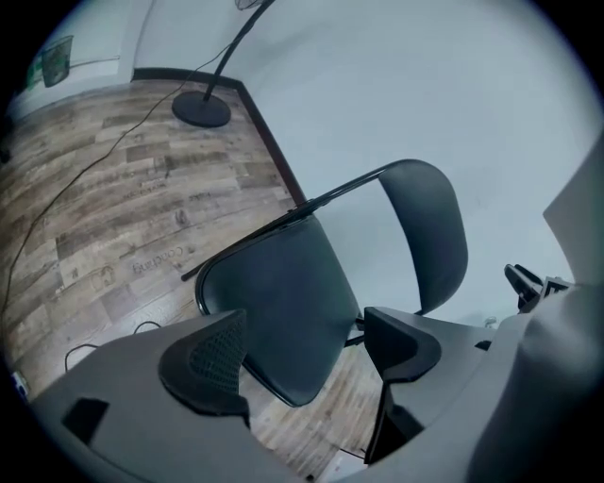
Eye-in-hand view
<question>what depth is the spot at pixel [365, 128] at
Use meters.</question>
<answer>0.590 m</answer>
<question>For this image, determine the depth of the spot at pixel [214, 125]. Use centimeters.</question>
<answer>67.3 cm</answer>
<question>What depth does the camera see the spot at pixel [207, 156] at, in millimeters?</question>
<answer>625 mm</answer>
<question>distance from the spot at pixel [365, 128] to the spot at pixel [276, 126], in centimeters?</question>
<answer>63.1 cm</answer>
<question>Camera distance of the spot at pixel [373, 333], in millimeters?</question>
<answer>71 mm</answer>
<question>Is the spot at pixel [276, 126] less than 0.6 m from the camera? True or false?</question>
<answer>False</answer>
